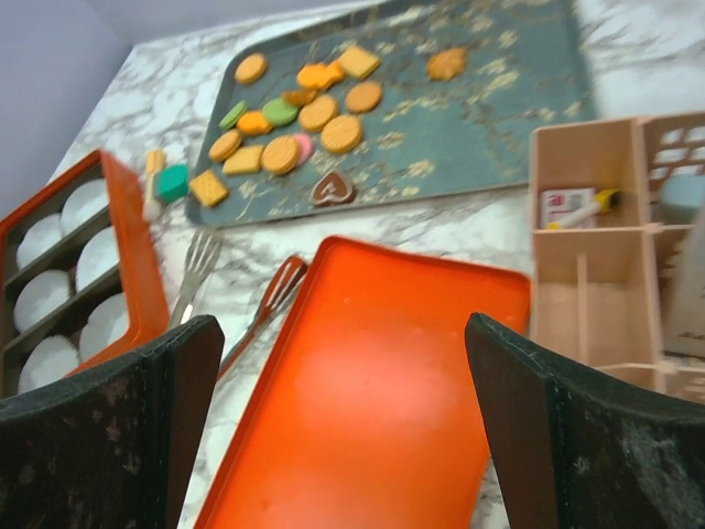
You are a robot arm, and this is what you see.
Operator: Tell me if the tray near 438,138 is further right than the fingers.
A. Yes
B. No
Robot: A. Yes
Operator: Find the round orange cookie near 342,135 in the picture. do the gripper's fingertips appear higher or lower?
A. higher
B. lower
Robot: B. lower
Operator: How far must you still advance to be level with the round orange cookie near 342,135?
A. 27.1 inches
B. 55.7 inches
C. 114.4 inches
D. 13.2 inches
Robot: D. 13.2 inches
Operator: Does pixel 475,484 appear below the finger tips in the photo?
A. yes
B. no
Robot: A. yes
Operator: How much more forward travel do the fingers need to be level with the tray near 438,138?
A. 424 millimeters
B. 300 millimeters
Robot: B. 300 millimeters
